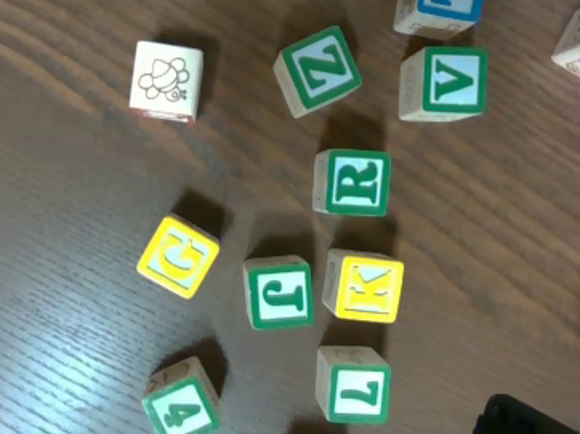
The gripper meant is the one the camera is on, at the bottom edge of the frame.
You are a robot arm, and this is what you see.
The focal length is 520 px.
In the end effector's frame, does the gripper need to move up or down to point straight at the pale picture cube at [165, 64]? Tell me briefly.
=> It's up.
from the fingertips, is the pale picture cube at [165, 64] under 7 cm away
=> No.
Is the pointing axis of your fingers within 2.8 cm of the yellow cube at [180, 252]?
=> No.
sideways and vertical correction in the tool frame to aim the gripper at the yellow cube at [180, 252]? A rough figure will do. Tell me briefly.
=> You'd move 2 cm left and 4 cm down.
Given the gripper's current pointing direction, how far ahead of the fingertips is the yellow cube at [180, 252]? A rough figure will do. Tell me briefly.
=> About 15 cm, forward only.
